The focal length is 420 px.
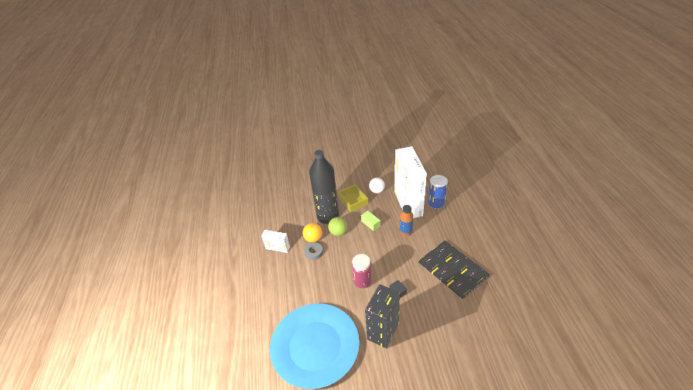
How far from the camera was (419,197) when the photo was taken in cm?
153.0

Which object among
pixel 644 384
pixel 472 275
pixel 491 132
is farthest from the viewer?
pixel 491 132

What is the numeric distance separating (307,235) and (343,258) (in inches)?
6.02

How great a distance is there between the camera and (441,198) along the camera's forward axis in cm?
158.6

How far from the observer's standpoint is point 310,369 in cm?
120.5

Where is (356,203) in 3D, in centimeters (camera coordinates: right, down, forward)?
(3.7, 3.1, 163.3)

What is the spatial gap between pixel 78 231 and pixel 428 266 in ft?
4.47

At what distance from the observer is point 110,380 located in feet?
4.02

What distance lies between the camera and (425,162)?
1827mm

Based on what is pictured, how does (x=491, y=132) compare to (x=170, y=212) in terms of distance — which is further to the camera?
(x=491, y=132)

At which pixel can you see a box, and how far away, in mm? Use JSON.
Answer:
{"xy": [410, 180], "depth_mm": 1462}

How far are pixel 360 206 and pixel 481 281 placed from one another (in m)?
0.53

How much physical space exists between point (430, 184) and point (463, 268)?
1.104 ft

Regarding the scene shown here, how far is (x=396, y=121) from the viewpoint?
6.767 feet

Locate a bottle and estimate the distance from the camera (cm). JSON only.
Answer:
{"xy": [323, 188], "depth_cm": 148.1}

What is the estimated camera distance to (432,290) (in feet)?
4.49

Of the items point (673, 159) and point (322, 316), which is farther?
point (673, 159)

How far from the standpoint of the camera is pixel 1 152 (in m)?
2.10

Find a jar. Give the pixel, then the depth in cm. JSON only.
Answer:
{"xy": [362, 271], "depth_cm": 132.5}

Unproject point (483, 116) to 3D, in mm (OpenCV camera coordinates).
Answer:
(666, -381, 2045)
